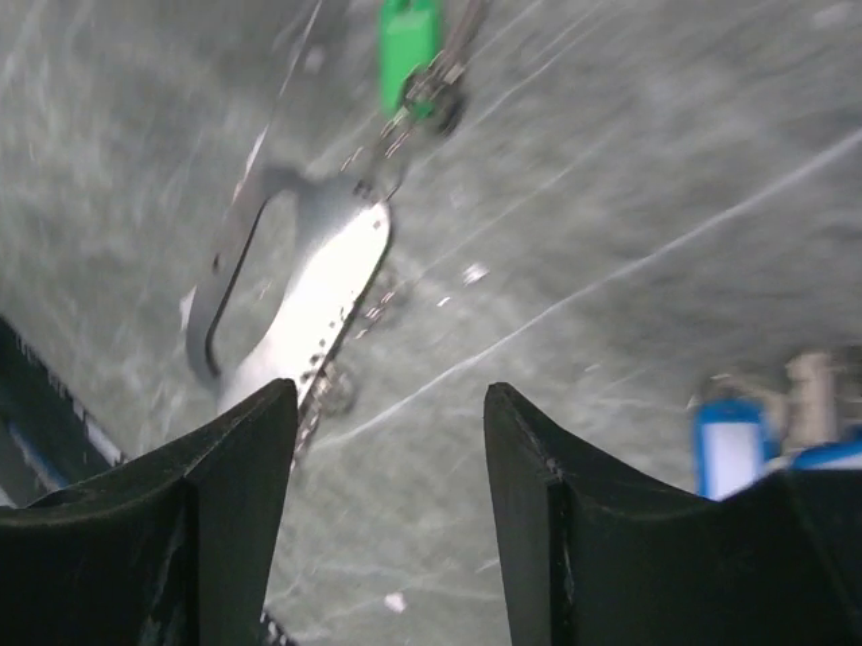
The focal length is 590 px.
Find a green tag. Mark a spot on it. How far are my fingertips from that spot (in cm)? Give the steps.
Where the fingertips would meet: at (390, 394), depth ≈ 14.9 cm
Green tag: at (400, 59), depth ≈ 21.9 cm
Forward = object depth - fingertip depth = 21.9 - 14.9 = 7.0 cm
Right of the fingertips ≈ 0.1 cm
Down from the fingertips ≈ -11.7 cm
Total distance = √(forward² + right² + down²) = √(7.0² + 0.1² + (-11.7)²) = 13.6 cm
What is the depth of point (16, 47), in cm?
33.0
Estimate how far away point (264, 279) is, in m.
0.274
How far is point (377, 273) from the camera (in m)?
0.245
